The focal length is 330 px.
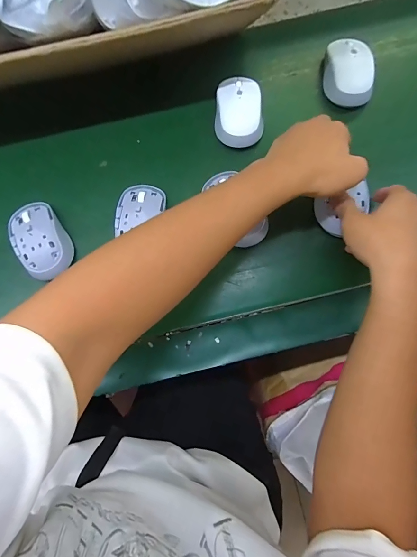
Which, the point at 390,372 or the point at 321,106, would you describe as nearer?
the point at 390,372

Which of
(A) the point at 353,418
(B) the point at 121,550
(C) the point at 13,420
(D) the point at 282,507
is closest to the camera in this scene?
(C) the point at 13,420

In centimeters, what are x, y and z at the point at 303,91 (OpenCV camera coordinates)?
(13.5, -26.3, 46.6)

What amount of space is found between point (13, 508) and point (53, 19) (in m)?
0.39

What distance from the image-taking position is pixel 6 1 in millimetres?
329

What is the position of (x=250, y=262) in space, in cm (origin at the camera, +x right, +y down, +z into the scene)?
(5.5, -2.1, 42.8)

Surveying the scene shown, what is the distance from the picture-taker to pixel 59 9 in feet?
1.00

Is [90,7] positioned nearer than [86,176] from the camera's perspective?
Yes

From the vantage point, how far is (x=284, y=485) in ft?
1.77

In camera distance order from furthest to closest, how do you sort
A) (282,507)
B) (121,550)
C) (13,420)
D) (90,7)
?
(282,507), (90,7), (121,550), (13,420)

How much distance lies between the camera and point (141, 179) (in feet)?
1.49

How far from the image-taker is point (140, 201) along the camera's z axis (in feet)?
1.34

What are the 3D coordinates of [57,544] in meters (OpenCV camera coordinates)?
(-0.104, 0.183, 0.228)

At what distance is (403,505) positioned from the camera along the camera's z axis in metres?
0.28

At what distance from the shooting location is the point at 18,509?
0.18m

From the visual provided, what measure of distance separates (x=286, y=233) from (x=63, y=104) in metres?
0.45

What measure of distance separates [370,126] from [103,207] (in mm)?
383

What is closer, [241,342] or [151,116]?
[241,342]

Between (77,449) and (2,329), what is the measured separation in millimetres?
322

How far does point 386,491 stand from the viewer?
281 millimetres

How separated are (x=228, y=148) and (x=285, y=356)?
442 mm

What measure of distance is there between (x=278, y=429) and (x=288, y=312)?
0.26 metres

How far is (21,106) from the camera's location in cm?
52.9
